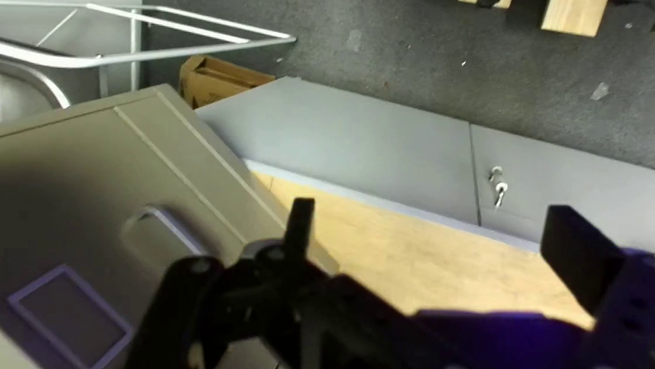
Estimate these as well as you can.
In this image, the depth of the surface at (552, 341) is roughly 8.9 cm.
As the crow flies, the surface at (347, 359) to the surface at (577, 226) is 9.7 cm.
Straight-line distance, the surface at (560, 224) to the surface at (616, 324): 6.6 cm.
